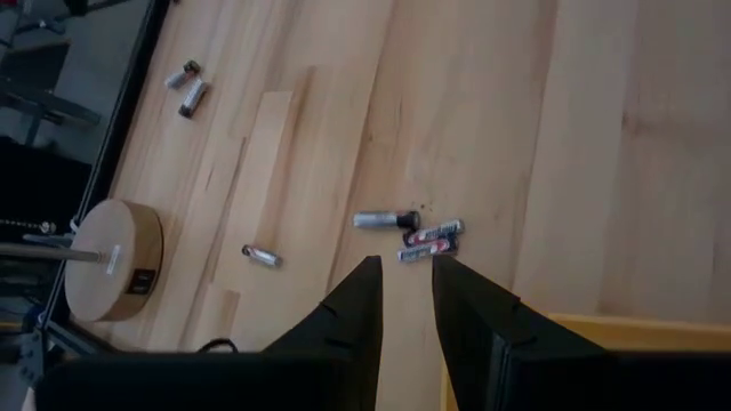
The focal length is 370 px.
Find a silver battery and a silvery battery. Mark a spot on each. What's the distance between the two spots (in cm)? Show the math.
Silver battery: at (255, 252), depth ≈ 33.4 cm
Silvery battery: at (423, 235), depth ≈ 26.3 cm
Gap across the image ≈ 14.3 cm
Depth gap = 33.4 - 26.3 = 7.1 cm
Straight-line distance = √(gap across the image² + depth gap²) = √(14.3² + 7.1²) = 16.0 cm
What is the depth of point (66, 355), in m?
0.434
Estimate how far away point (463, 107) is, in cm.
27.7
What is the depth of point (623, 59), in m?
0.232
